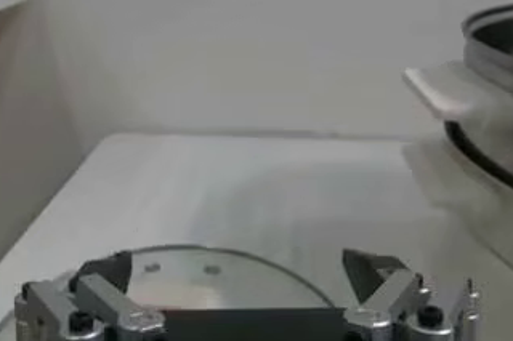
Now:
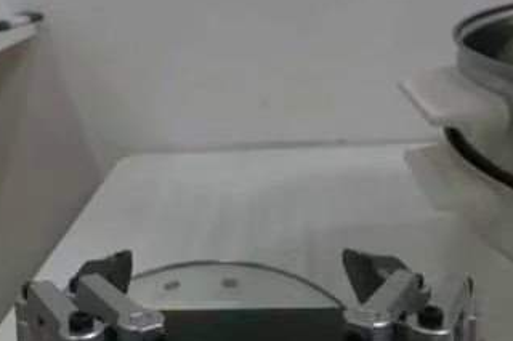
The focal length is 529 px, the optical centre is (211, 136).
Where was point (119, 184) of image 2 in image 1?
[103, 162]
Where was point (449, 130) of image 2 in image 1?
[451, 126]
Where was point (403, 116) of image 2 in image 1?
[396, 112]
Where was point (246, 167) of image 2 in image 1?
[234, 153]
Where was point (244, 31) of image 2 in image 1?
[242, 13]
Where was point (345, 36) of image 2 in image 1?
[345, 26]
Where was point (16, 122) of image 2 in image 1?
[1, 91]
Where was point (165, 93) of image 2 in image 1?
[157, 72]
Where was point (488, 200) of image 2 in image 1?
[487, 201]
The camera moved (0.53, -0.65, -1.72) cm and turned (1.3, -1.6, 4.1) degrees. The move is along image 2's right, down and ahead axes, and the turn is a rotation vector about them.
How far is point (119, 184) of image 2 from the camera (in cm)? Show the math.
Match in image 1: (103, 162)
Lens distortion: small
Without the rotation = (103, 162) rotated by (-1.3, 1.6, -4.1) degrees = (121, 181)
Parallax in y = 181 - 184 = -3 px, too small to triangulate
Estimated depth: about 71.2 cm
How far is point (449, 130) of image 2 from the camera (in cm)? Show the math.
Match in image 1: (451, 126)
Lens distortion: small
Without the rotation = (451, 126) rotated by (-1.3, 1.6, -4.1) degrees = (468, 120)
Parallax in x = 468 - 449 = 19 px
Pixels from centre = 468 - 211 = 257 px
Depth = (focal length * move right - pixels from centre * move ahead) / parallax = (529 * 0.53 - 257 * (-1.72)) / 19 = (280.37 - (-442.04)) / 19 = 722.41 / 19 = 38.0 cm
